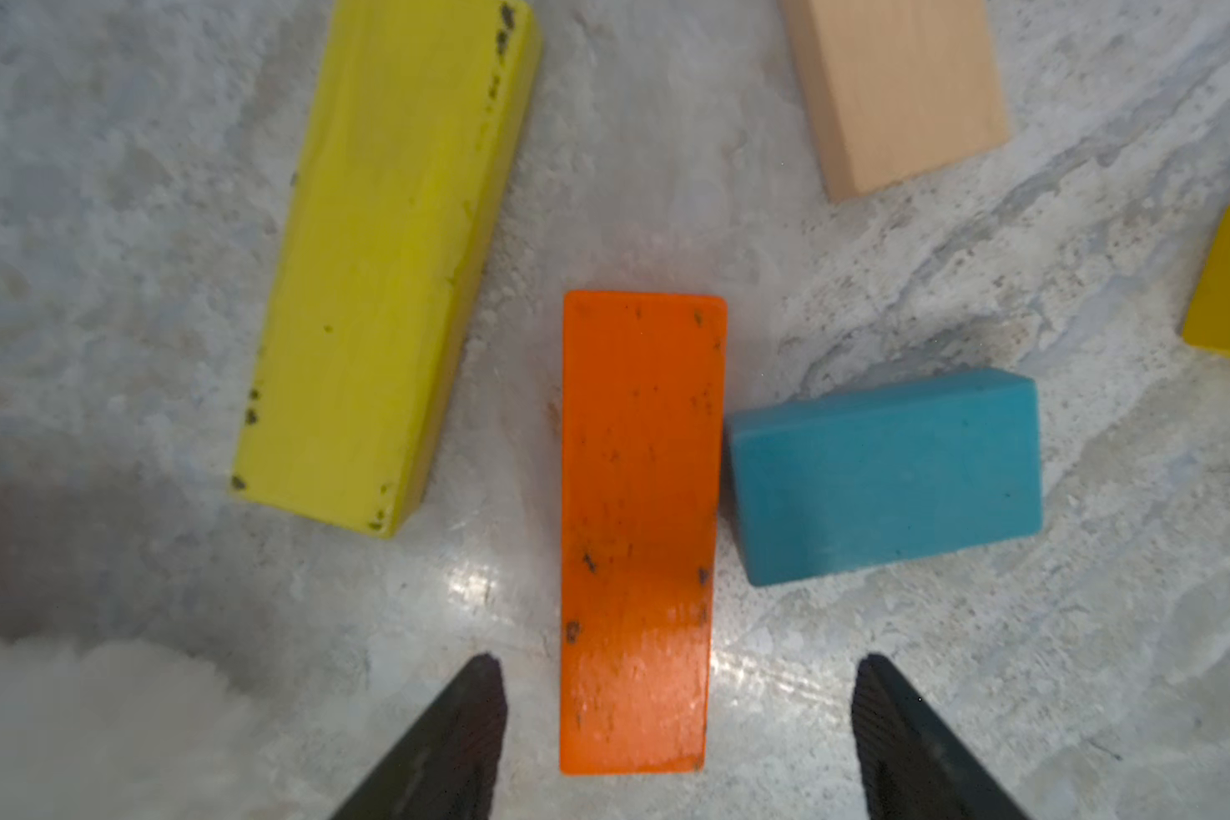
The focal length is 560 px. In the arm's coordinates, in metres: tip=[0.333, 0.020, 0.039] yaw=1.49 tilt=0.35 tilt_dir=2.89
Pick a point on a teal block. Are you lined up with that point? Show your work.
Teal block: at (886, 477)
Spot straight below the gripper: (680, 632)
Error right in the image ≈ 0.039 m
Error up in the image ≈ 0.028 m
Image right, in the arm's axes = (cos(yaw), sin(yaw)) = (cos(1.49), sin(1.49)) = (0.081, 0.997)
Image up, in the arm's axes = (-sin(yaw), cos(yaw)) = (-0.997, 0.081)
Move = error right * image right + error up * image up = 0.039 * (0.081, 0.997) + 0.028 * (-0.997, 0.081) = (-0.025, 0.041) m
Target = tip + move = (0.333, 0.020) + (-0.025, 0.041) = (0.308, 0.061) m
Distance to move = sqrt((-0.025)^2 + 0.041^2) = 0.048 m
Lined up (within 0.02 m)? 0.048 >= 0.02, so no
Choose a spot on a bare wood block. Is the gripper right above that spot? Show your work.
Bare wood block: at (882, 13)
Spot straight below the gripper: (680, 632)
Error right in the image ≈ 0.034 m
Error up in the image ≈ 0.103 m
Image right, in the arm's axes = (cos(yaw), sin(yaw)) = (cos(1.49), sin(1.49)) = (0.081, 0.997)
Image up, in the arm's axes = (-sin(yaw), cos(yaw)) = (-0.997, 0.081)
Move = error right * image right + error up * image up = 0.034 * (0.081, 0.997) + 0.103 * (-0.997, 0.081) = (-0.100, 0.042) m
Target = tip + move = (0.333, 0.020) + (-0.100, 0.042) = (0.233, 0.062) m
Distance to move = sqrt((-0.100)^2 + 0.042^2) = 0.108 m
Lined up (within 0.02 m)? 0.108 >= 0.02, so no
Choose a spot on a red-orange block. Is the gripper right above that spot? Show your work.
Red-orange block: at (639, 524)
Spot straight below the gripper: (680, 632)
Error right in the image ≈ -0.008 m
Error up in the image ≈ 0.020 m
Image right, in the arm's axes = (cos(yaw), sin(yaw)) = (cos(1.49), sin(1.49)) = (0.081, 0.997)
Image up, in the arm's axes = (-sin(yaw), cos(yaw)) = (-0.997, 0.081)
Move = error right * image right + error up * image up = -0.008 * (0.081, 0.997) + 0.020 * (-0.997, 0.081) = (-0.021, -0.006) m
Target = tip + move = (0.333, 0.020) + (-0.021, -0.006) = (0.312, 0.014) m
Distance to move = sqrt((-0.021)^2 + (-0.006)^2) = 0.022 m
Lined up (within 0.02 m)? 0.022 >= 0.02, so no
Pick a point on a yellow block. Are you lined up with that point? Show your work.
Yellow block: at (386, 239)
Spot straight below the gripper: (680, 632)
Error right in the image ≈ -0.048 m
Error up in the image ≈ 0.068 m
Image right, in the arm's axes = (cos(yaw), sin(yaw)) = (cos(1.49), sin(1.49)) = (0.081, 0.997)
Image up, in the arm's axes = (-sin(yaw), cos(yaw)) = (-0.997, 0.081)
Move = error right * image right + error up * image up = -0.048 * (0.081, 0.997) + 0.068 * (-0.997, 0.081) = (-0.072, -0.042) m
Target = tip + move = (0.333, 0.020) + (-0.072, -0.042) = (0.261, -0.022) m
Distance to move = sqrt((-0.072)^2 + (-0.042)^2) = 0.083 m
Lined up (within 0.02 m)? 0.083 >= 0.02, so no
